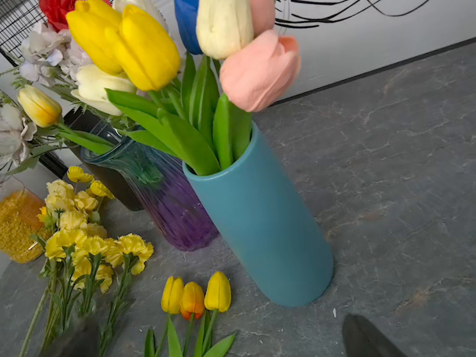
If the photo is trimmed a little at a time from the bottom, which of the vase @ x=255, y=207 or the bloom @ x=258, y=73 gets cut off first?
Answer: The vase.
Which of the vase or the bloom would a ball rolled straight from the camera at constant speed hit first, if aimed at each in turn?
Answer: The bloom.
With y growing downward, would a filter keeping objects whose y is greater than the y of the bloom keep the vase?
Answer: Yes.
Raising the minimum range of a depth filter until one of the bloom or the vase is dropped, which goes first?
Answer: The bloom.
